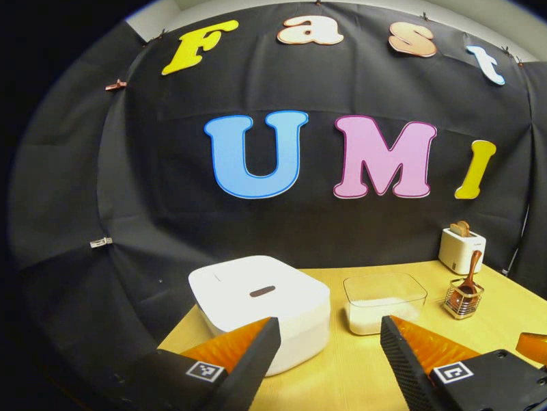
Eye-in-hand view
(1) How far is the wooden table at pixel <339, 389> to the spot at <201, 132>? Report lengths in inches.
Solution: 33.8 inches
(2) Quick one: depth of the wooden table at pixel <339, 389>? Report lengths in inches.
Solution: 9.9 inches
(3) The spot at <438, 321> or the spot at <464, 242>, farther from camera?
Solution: The spot at <464, 242>
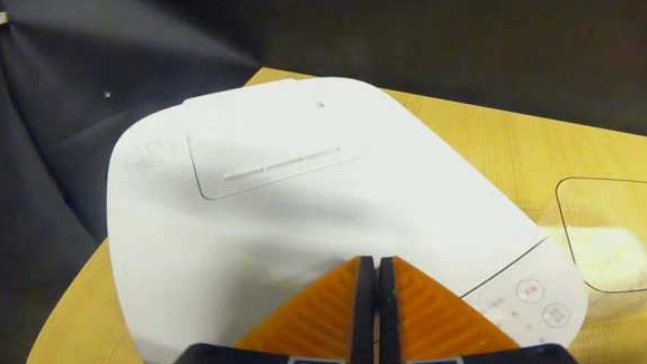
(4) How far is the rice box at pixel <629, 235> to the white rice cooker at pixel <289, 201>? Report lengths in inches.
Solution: 17.5 inches
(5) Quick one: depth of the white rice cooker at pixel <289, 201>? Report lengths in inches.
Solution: 8.4 inches
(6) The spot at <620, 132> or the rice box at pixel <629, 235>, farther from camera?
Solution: The spot at <620, 132>
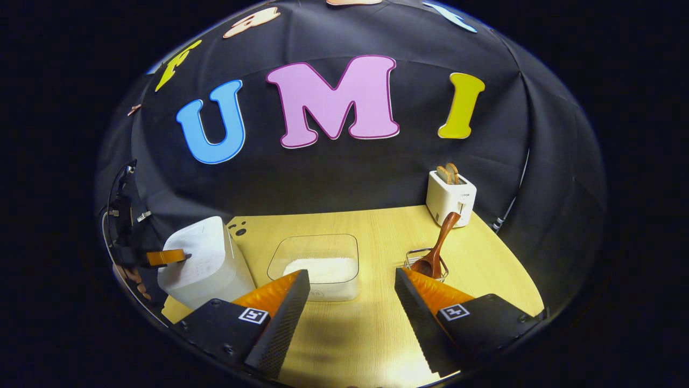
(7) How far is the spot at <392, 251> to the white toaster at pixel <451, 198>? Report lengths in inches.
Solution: 10.3 inches
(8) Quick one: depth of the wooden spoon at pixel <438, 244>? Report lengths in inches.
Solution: 12.4 inches
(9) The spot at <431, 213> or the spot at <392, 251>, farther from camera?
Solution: The spot at <431, 213>
